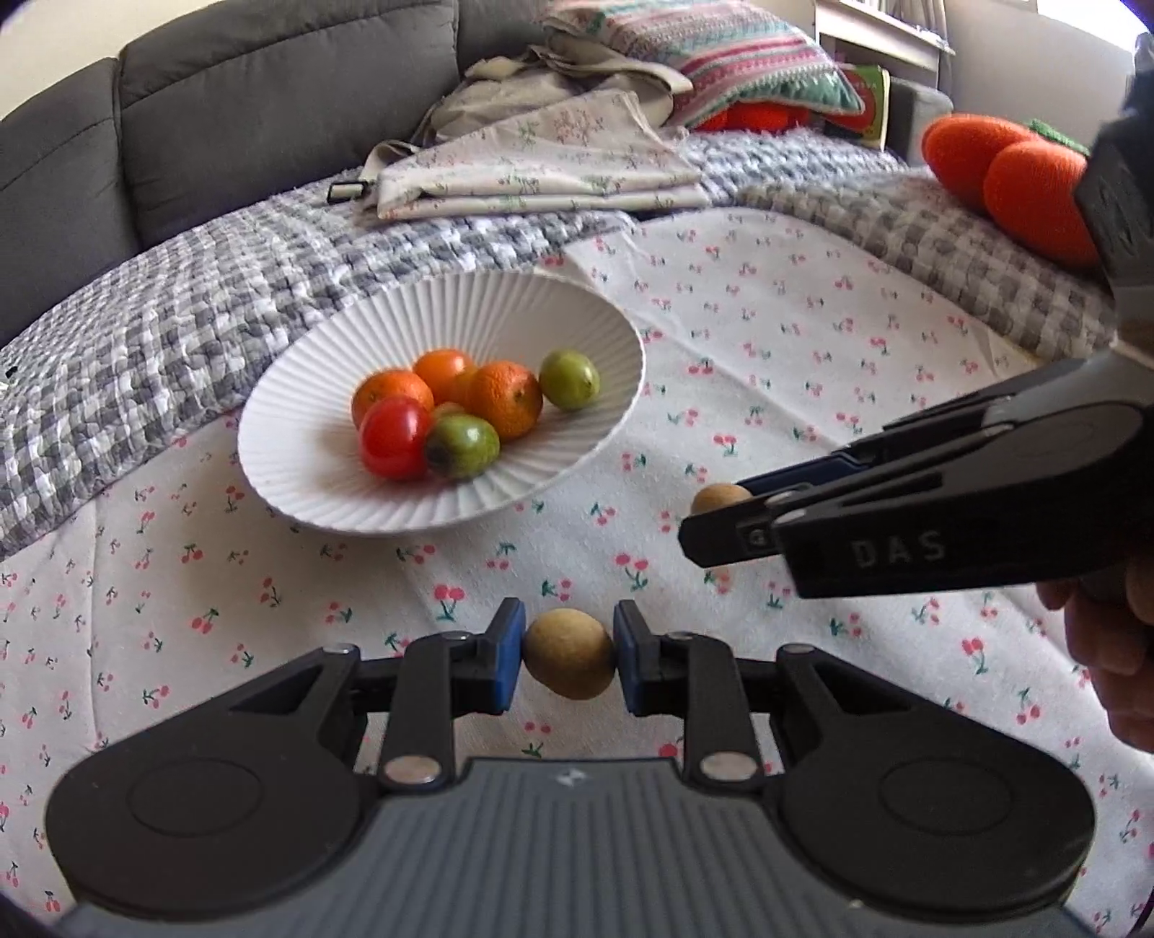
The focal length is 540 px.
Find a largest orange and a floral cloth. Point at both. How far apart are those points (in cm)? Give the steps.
Largest orange: pixel (506, 398), depth ≈ 23.9 cm
Floral cloth: pixel (787, 343), depth ≈ 32.1 cm
Difference in the image plane ≈ 17.7 cm
Depth difference = 32.1 - 23.9 = 8.2 cm
Total distance = sqrt(difference in the image plane^2 + depth difference^2) = sqrt(17.7^2 + 8.2^2) = 19.5 cm
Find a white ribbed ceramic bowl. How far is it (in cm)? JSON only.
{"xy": [298, 438], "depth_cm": 25.5}
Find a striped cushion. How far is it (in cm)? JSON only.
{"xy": [735, 50], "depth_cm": 49.8}
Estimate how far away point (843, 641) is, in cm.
18.2
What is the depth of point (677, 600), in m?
0.21
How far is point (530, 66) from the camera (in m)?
0.62
